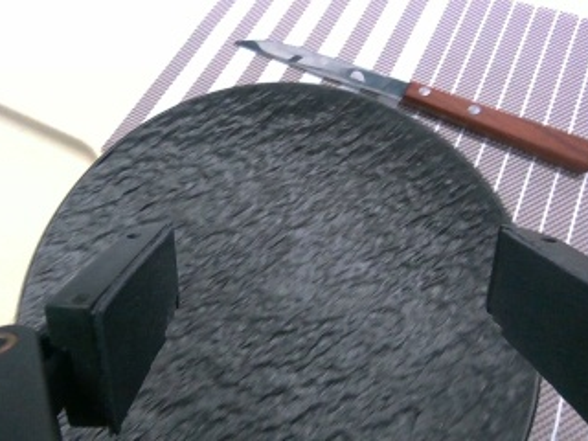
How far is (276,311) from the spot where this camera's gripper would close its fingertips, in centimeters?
6.9

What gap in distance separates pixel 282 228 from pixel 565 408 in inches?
5.45

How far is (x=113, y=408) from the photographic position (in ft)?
0.221

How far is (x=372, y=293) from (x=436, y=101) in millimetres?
108

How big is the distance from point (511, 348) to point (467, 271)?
3.3 cm

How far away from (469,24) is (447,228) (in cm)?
14.7

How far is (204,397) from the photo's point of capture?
15.8 centimetres

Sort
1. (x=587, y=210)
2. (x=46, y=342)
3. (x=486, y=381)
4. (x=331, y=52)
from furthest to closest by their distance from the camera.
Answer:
(x=331, y=52) → (x=587, y=210) → (x=486, y=381) → (x=46, y=342)

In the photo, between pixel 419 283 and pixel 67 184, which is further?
pixel 67 184

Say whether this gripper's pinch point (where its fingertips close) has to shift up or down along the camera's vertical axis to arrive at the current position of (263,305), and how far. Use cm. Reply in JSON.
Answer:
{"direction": "down", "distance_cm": 3.0}

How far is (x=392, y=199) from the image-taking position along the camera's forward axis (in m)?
0.182

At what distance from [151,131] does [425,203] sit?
0.441ft

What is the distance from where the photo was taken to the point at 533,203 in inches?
7.66

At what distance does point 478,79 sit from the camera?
22.5 centimetres

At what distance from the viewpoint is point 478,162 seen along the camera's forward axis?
205 millimetres

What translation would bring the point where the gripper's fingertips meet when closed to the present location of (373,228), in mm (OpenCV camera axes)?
(27, -3, 68)

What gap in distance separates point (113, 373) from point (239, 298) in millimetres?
107

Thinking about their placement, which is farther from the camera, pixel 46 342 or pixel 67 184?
pixel 67 184

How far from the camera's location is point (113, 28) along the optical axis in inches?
10.03

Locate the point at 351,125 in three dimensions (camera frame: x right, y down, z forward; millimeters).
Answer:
(28, -46, 193)

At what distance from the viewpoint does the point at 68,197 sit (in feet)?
0.596

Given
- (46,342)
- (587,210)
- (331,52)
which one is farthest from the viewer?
(331,52)

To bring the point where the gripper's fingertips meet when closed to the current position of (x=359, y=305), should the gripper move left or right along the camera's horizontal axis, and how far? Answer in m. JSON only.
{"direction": "right", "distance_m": 0.019}

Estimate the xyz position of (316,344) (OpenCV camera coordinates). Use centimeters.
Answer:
(1.0, 5.1, 16.5)

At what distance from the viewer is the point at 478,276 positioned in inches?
6.51

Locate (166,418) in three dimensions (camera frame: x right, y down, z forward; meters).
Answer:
(-0.049, 0.077, 0.154)

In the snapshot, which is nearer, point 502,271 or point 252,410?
point 502,271
